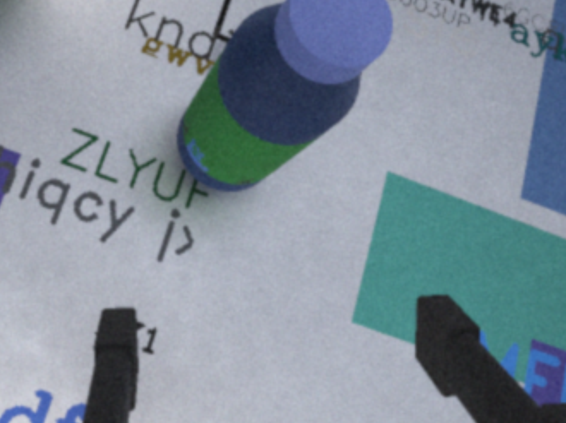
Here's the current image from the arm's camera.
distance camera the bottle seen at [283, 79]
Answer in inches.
8.4
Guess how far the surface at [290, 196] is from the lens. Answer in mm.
322
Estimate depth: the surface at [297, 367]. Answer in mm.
309
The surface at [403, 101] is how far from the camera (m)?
0.349
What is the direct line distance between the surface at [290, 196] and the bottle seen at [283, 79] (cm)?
11.3
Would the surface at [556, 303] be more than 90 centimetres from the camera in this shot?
nope
